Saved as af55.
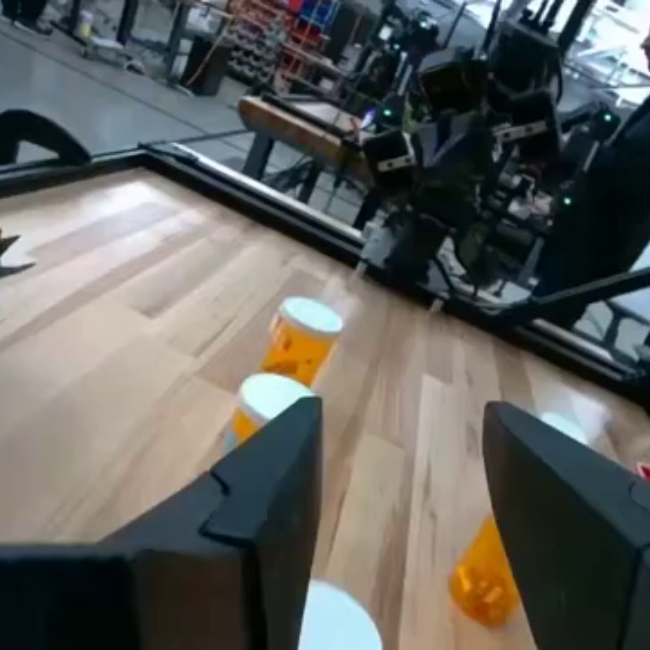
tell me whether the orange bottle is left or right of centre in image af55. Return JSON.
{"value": "right"}
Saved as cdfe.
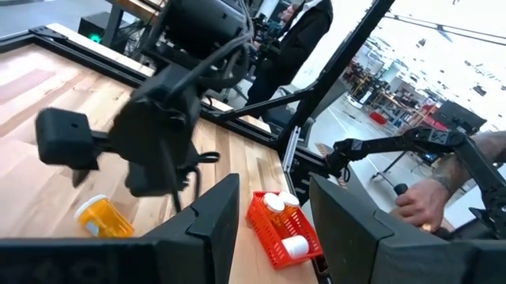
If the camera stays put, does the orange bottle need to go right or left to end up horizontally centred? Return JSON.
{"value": "right"}
